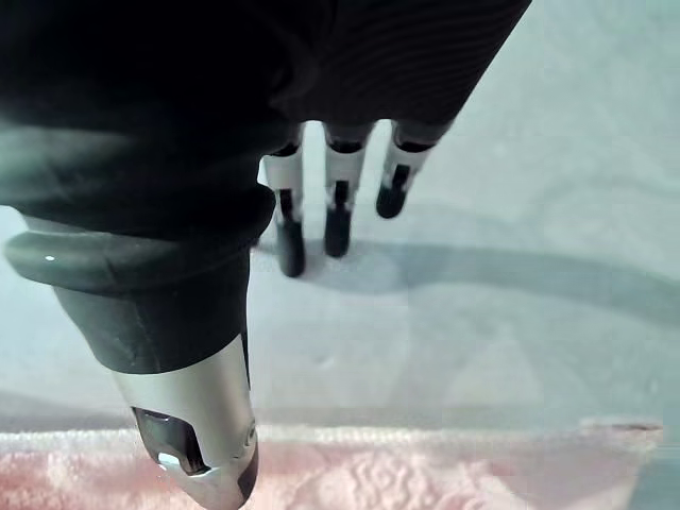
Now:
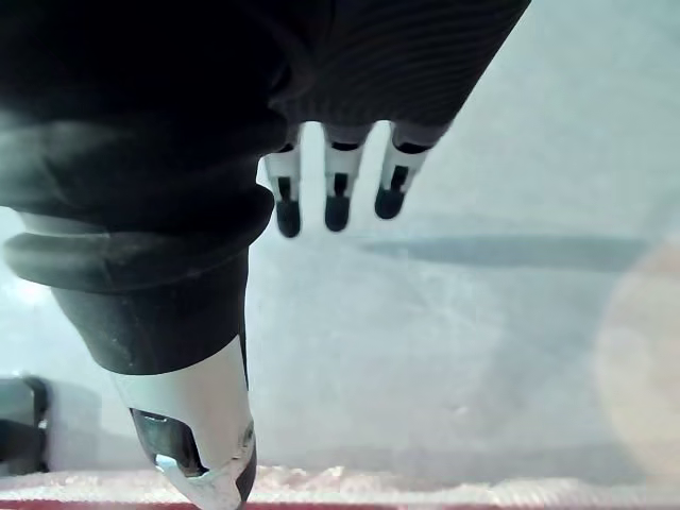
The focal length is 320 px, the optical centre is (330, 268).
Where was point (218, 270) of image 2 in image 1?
on the gripper
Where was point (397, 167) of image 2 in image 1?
on the gripper
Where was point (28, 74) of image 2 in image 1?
on the gripper
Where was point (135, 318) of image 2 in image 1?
on the gripper
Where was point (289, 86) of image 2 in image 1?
on the gripper
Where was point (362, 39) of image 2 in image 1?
on the gripper
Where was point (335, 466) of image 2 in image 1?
hidden
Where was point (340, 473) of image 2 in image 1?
hidden
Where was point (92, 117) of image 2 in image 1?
on the gripper
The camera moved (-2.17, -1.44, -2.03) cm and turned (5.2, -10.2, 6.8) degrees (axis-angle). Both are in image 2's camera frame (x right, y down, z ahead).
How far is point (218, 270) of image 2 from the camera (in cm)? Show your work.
Match in image 1: it moves with the camera, so can't triangulate
Depth by eye ≈ 6.2 cm
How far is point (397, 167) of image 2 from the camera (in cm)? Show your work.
Match in image 1: it moves with the camera, so can't triangulate
Depth by eye ≈ 12.5 cm
